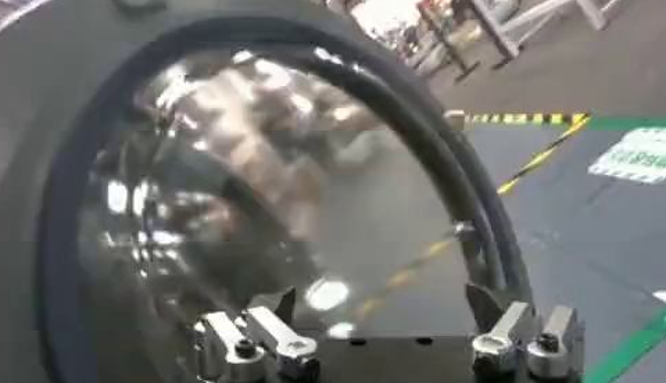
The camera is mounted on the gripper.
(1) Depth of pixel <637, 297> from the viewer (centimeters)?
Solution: 83.4 cm
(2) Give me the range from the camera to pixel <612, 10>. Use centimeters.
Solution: 271.3 cm
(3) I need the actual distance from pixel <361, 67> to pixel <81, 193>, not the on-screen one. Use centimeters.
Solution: 28.7 cm
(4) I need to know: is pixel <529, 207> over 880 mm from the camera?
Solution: Yes
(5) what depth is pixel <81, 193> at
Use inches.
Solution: 11.1 in
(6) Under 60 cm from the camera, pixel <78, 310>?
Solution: Yes
